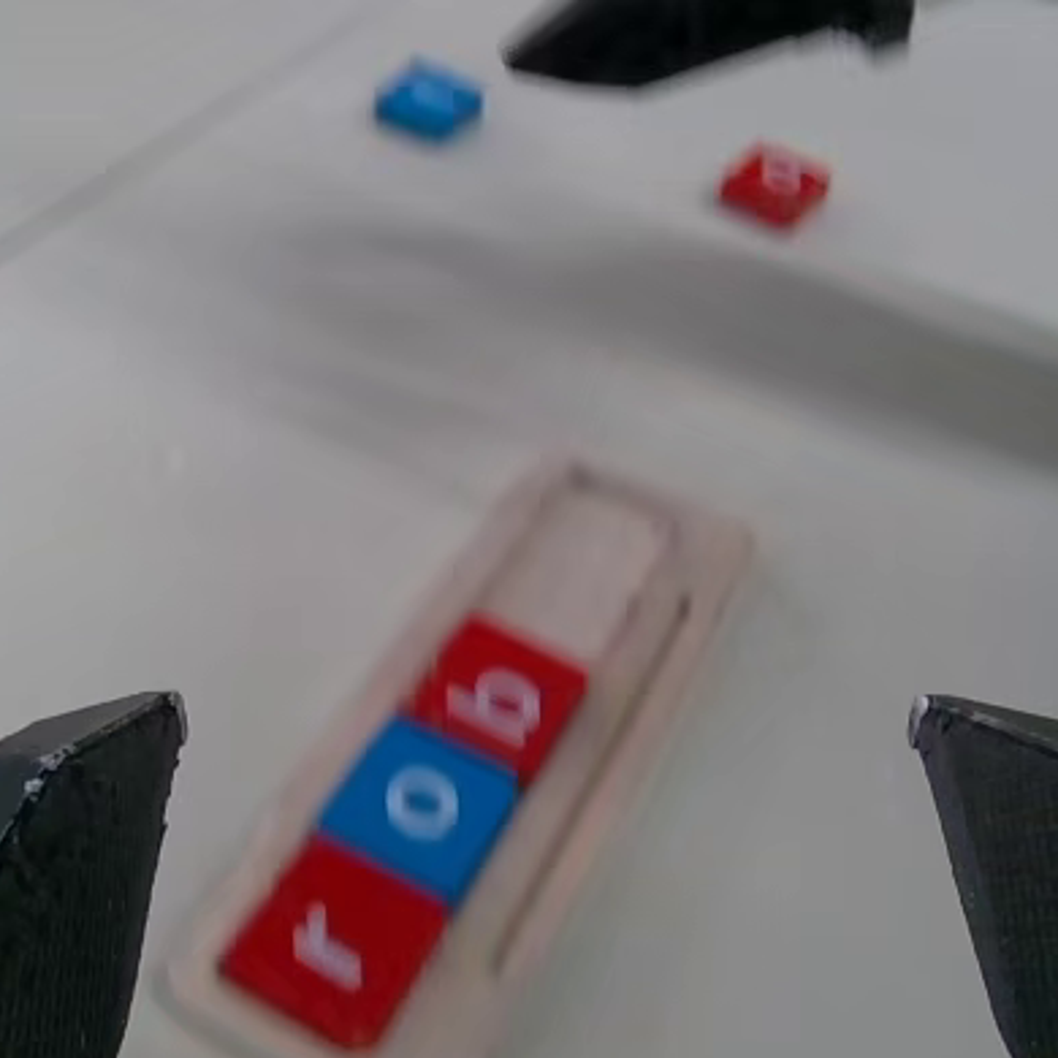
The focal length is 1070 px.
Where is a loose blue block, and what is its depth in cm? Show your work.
Position in the image: (429, 101)
Opposite edges: (384, 86), (476, 120)
Size in pixels = sqrt((476 - 384)^2 + (120 - 86)^2) = 98 px
Physical size ≈ 3.5 cm
Distance = focal length * physical size / size in pixels = 1070 * 3.5 / 98 = 38.2 cm
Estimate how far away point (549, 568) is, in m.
0.261
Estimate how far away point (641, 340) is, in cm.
32.5
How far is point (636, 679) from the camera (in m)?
0.242
